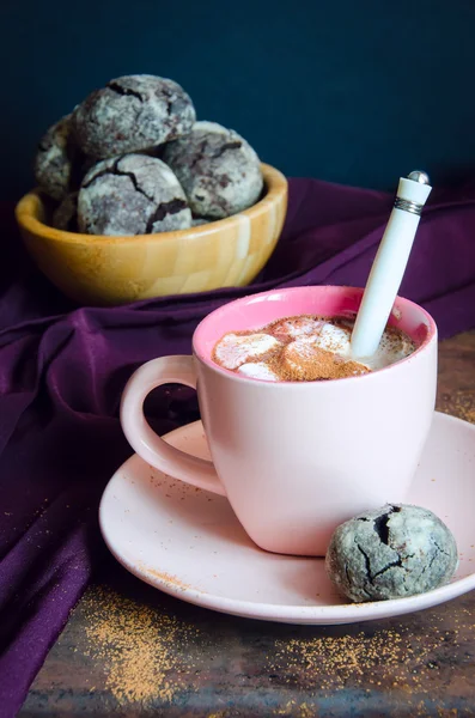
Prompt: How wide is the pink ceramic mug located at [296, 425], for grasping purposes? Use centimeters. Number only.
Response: 9.5

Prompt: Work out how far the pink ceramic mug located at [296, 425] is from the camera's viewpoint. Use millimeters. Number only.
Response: 447

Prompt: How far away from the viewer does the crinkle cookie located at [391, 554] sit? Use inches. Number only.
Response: 17.2

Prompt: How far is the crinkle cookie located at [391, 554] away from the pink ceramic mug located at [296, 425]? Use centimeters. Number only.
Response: 5.5

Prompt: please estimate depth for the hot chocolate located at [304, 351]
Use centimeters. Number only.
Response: 48.5

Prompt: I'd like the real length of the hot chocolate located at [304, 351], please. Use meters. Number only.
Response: 0.076

